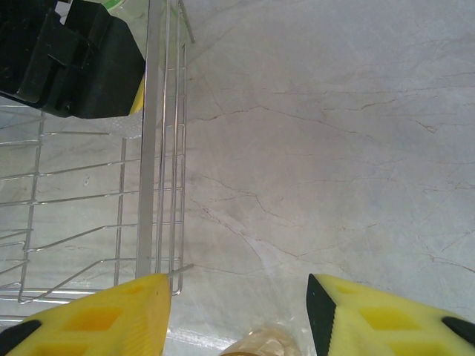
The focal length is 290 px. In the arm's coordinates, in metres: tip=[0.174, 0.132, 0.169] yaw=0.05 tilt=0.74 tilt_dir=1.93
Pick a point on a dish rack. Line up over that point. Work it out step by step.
Dish rack: pixel (93, 198)
Spot straight below the gripper: (289, 265)
Offset right in the image ≈ -0.205 m
Offset up in the image ≈ 0.067 m
Image right, in the arm's axes = (cos(yaw), sin(yaw)) = (cos(0.05), sin(0.05)) = (0.999, 0.050)
Image up, in the arm's axes = (-sin(yaw), cos(yaw)) = (-0.050, 0.999)
Move = offset right · image right + offset up · image up = -0.205 · (0.999, 0.050) + 0.067 · (-0.050, 0.999) = (-0.208, 0.057) m
New position = tip + move = (0.174, 0.132) + (-0.208, 0.057) = (-0.034, 0.189) m
Distance to move = √((-0.208)² + 0.057²) = 0.216 m
Lined up already (within 0.02 m)? 0.216 ≥ 0.02, so no
